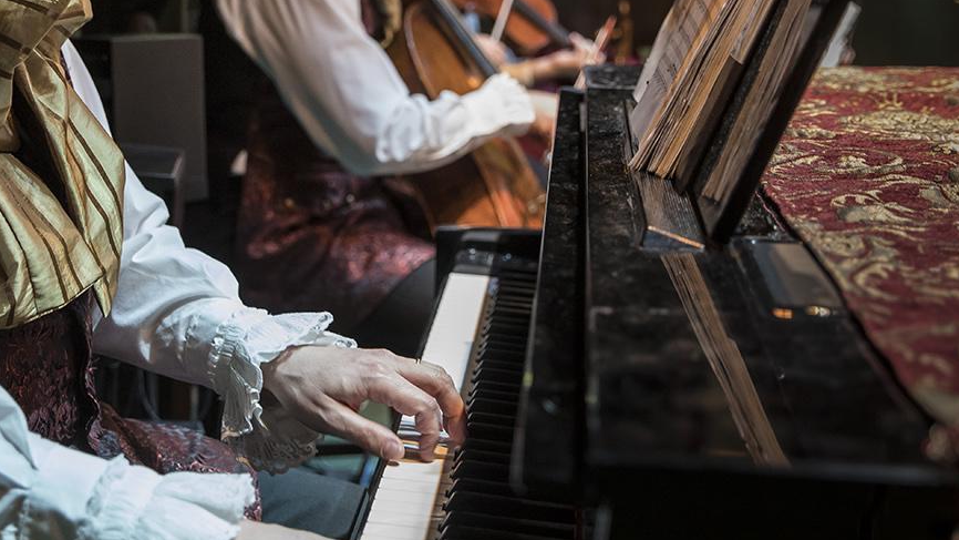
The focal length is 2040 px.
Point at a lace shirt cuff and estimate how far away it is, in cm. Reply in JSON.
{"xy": [246, 383], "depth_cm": 169.7}
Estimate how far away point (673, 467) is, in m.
1.156
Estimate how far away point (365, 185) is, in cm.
281.6
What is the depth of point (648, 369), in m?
1.235
